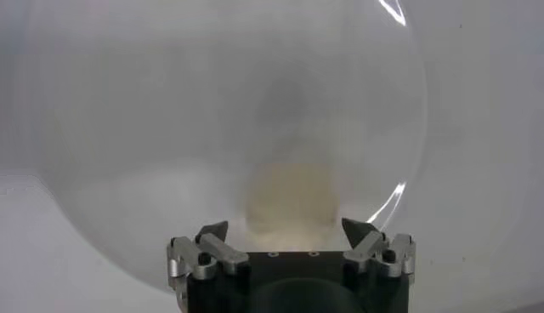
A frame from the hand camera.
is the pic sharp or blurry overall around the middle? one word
blurry
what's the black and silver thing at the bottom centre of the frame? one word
gripper
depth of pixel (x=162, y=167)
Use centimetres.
Approximately 22.1 cm.
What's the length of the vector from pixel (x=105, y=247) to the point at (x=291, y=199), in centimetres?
Approximately 15.0 cm.
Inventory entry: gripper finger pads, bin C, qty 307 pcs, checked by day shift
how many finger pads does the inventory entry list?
307 pcs
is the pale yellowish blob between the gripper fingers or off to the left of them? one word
between
